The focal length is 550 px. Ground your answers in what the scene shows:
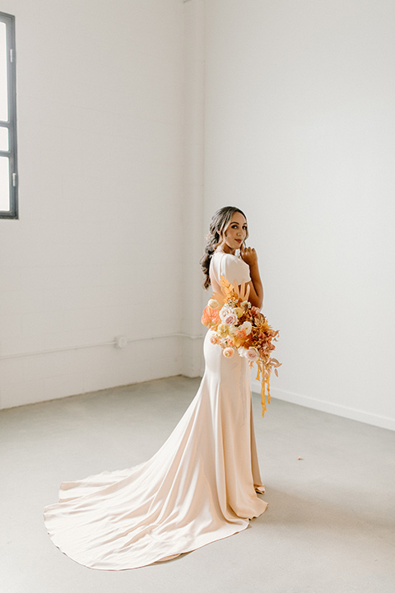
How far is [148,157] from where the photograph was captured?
609cm

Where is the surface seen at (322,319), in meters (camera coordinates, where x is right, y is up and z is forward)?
(1.21, -0.23, 5.25)

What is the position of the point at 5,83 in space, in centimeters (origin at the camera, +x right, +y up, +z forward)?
(-176, 194, 498)

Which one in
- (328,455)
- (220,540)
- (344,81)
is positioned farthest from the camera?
(344,81)

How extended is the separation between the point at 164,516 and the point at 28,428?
2080 millimetres

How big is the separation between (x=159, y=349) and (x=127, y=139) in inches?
94.1

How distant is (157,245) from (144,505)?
369 cm

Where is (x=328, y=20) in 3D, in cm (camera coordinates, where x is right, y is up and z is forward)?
(120, 253, 500)

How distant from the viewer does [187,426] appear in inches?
124

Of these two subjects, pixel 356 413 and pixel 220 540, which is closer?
pixel 220 540

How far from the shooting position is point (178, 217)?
6473 mm

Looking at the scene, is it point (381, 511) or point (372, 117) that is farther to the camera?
point (372, 117)

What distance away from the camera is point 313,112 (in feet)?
17.0

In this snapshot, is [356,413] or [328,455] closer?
[328,455]

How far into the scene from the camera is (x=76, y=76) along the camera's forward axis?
5.39m

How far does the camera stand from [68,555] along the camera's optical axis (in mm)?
2725

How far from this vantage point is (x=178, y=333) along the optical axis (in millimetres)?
6555

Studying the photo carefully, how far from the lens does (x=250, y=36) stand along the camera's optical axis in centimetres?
568

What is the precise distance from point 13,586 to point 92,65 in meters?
4.74

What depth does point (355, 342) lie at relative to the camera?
502cm

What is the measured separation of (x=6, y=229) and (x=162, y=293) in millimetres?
1989

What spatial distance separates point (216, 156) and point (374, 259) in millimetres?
2277

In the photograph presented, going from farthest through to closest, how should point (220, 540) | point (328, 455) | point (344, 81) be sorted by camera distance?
point (344, 81)
point (328, 455)
point (220, 540)
